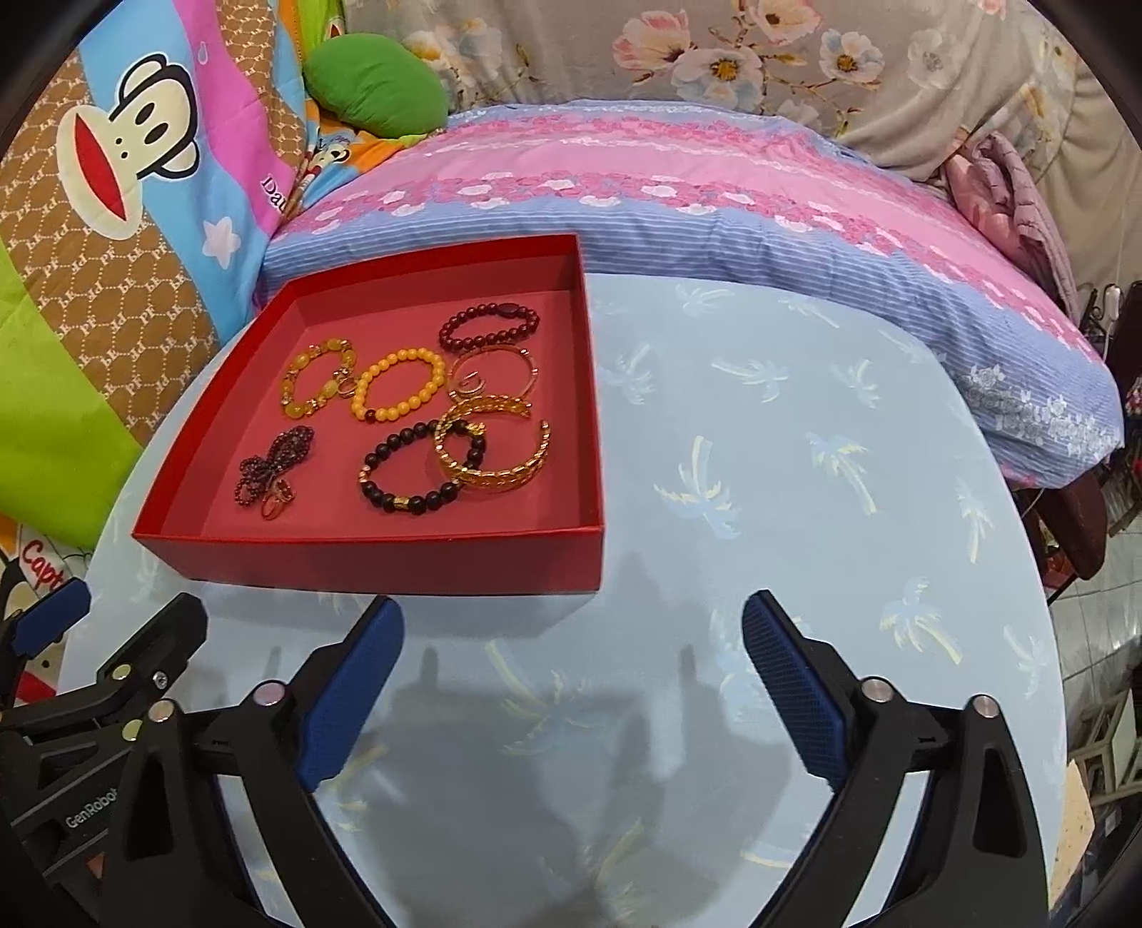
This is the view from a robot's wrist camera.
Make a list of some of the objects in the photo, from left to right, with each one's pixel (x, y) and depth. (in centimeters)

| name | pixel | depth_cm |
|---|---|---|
| black bead bracelet | [258, 475] | 21.1 |
| gold bangle | [343, 375] | 26.4 |
| gold bangle | [437, 380] | 25.2 |
| black bead bracelet | [449, 491] | 20.1 |
| gold bangle | [458, 390] | 24.6 |
| gold bangle | [504, 480] | 20.1 |
| dark red bead bracelet | [530, 319] | 28.2 |
| red box | [545, 535] | 13.6 |
| pink blue blanket | [692, 190] | 38.9 |

